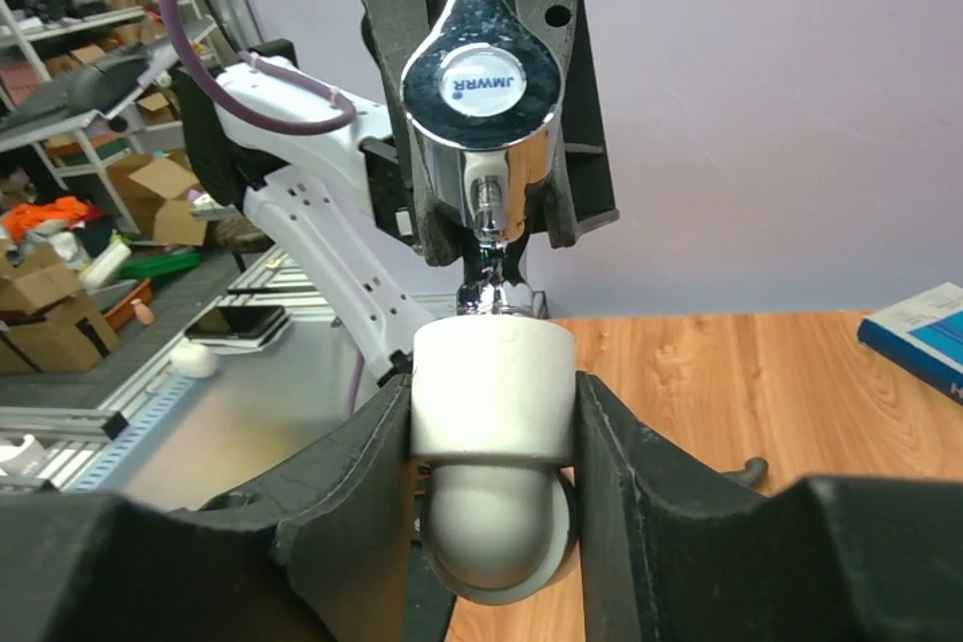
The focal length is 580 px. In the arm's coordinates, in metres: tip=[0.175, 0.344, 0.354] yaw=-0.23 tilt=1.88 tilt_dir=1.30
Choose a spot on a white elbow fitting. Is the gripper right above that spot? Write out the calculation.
White elbow fitting: pixel (492, 360)
Where the gripper would land: (474, 387)
Offset right in the picture ≈ 0.010 m
Offset up in the picture ≈ -0.022 m, after correcting for the viewing angle (in raw pixels, the point is above the landing spot)
Picture right, in the arm's axes = (cos(yaw), sin(yaw)) = (cos(-0.23), sin(-0.23)) = (0.974, -0.228)
Picture up, in the arm's axes = (-sin(yaw), cos(yaw)) = (0.228, 0.974)
Move = offset right × picture right + offset up × picture up = 0.010 × (0.974, -0.228) + (-0.022) × (0.228, 0.974) = (0.005, -0.024) m
Target = tip + move = (0.175, 0.344) + (0.005, -0.024) = (0.180, 0.320) m
Length of the move = √(0.005² + (-0.024)²) = 0.025 m
Lined up (within 0.02 m)? 0.025 ≥ 0.02, so no
